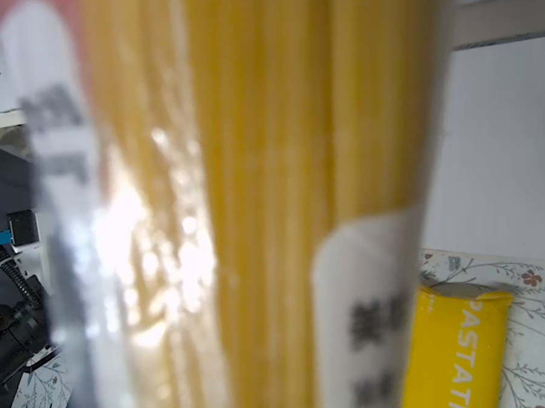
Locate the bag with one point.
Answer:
[244,208]

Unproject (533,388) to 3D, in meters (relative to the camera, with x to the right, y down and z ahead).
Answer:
(0.225, 0.148, 0.361)

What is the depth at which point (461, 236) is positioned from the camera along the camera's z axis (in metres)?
0.365

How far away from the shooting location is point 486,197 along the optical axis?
0.363 metres

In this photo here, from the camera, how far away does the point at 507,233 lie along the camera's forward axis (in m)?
0.346

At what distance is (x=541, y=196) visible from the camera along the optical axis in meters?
0.340

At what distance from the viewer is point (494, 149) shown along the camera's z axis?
37.1cm

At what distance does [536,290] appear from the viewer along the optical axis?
380 mm

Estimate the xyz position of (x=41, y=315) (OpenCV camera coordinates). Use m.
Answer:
(-0.266, 0.120, 0.476)

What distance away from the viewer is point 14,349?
461 millimetres

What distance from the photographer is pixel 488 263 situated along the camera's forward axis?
0.408 meters
